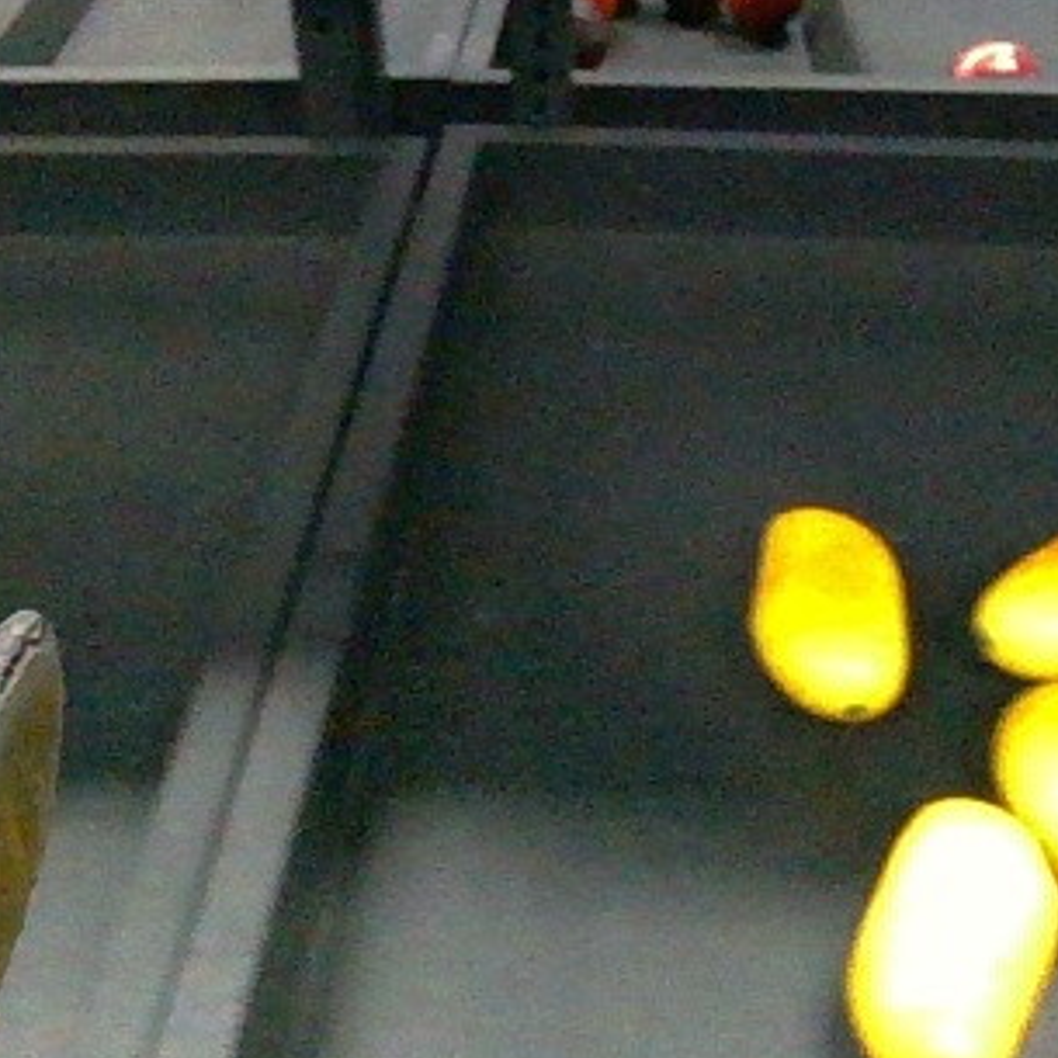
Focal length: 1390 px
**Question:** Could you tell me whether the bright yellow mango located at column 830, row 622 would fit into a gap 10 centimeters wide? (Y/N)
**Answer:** Y

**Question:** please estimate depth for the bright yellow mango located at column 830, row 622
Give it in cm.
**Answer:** 60.5

